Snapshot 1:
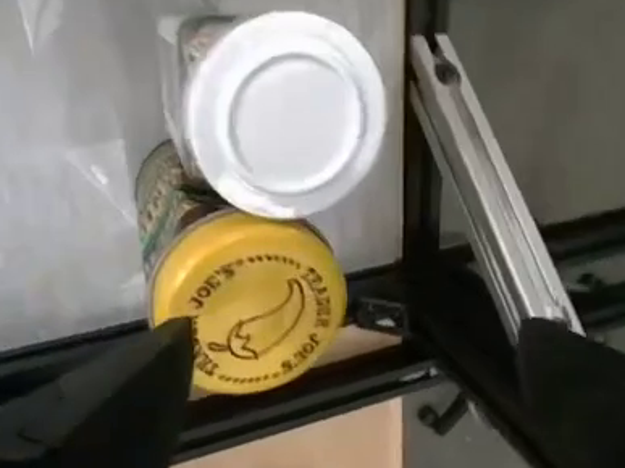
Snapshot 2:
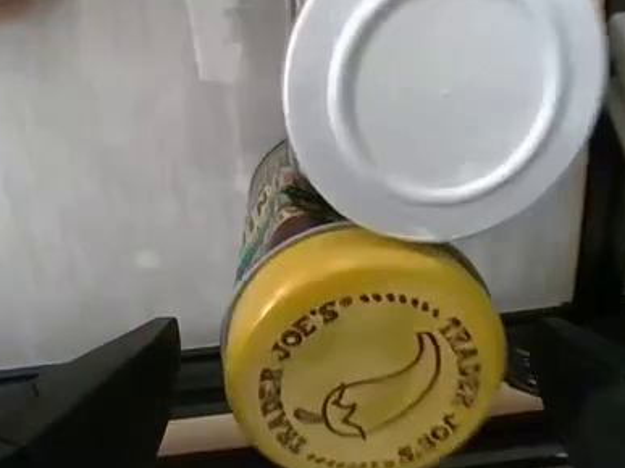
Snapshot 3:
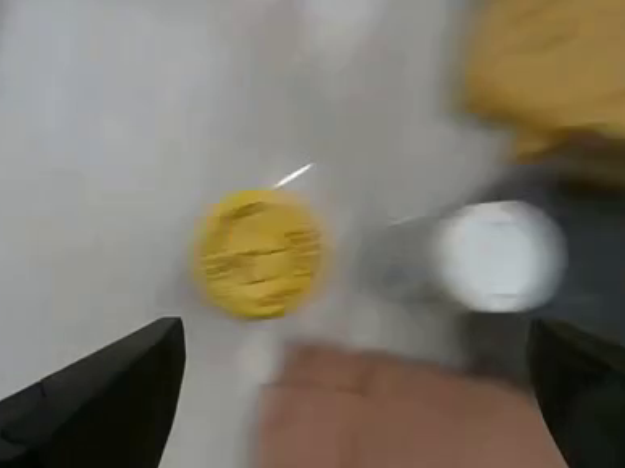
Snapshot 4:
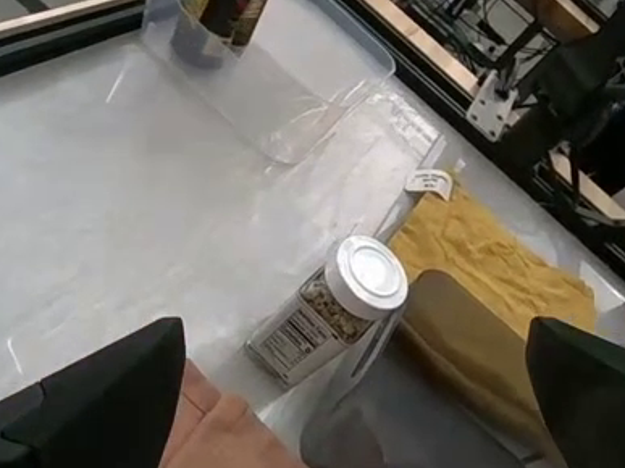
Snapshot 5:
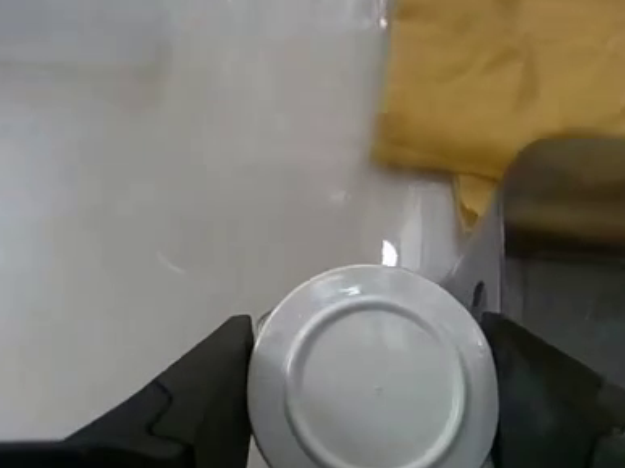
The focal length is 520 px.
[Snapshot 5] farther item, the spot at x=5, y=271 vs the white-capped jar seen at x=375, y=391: spot at x=5, y=271
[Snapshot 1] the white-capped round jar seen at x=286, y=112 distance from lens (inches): 5
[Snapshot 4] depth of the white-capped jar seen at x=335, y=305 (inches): 11
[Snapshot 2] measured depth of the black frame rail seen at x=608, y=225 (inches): 8
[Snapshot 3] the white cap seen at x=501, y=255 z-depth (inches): 8
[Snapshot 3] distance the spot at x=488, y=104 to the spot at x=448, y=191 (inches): 2
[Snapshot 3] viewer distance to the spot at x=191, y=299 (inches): 11
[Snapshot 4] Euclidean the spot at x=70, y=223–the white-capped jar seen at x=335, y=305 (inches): 7
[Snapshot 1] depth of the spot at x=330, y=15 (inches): 9
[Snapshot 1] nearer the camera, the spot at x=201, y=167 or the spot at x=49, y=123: spot at x=201, y=167
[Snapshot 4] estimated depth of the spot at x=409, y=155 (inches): 22
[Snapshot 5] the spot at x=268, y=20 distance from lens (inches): 10
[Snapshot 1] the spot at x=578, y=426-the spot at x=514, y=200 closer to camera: spot at x=578, y=426
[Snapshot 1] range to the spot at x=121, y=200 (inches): 9
